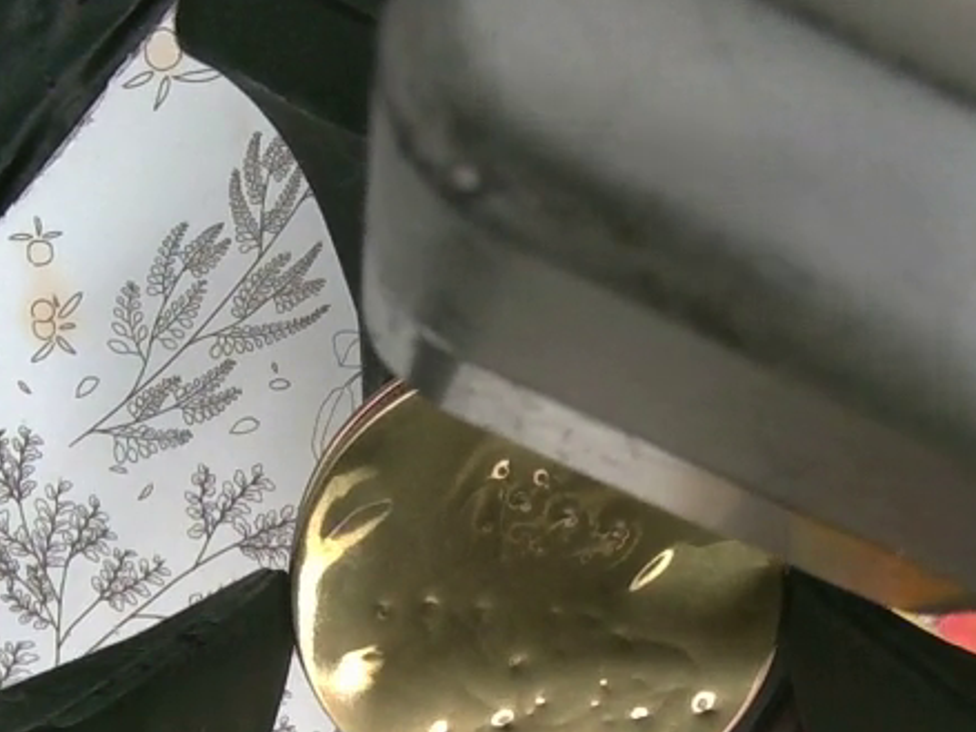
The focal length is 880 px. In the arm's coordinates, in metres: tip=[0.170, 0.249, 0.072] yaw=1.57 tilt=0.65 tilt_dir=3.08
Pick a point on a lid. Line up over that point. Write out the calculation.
Lid: pixel (523, 624)
Going straight down, the gripper lands at: (537, 589)
Offset right in the picture: about -0.002 m
Offset up in the picture: about -0.003 m
Picture right, in the arm's axes = (cos(yaw), sin(yaw)) = (cos(1.57), sin(1.57)) = (0.001, 1.000)
Picture up, in the arm's axes = (-sin(yaw), cos(yaw)) = (-1.000, 0.001)
Move = offset right * picture right + offset up * picture up = -0.002 * (0.001, 1.000) + (-0.003) * (-1.000, 0.001) = (0.003, -0.002) m
Target = tip + move = (0.170, 0.249) + (0.003, -0.002) = (0.173, 0.247) m
Distance to move = sqrt(0.003^2 + (-0.002)^2) = 0.004 m
Already lined up (within 0.02 m)? 0.004 < 0.02, so yes
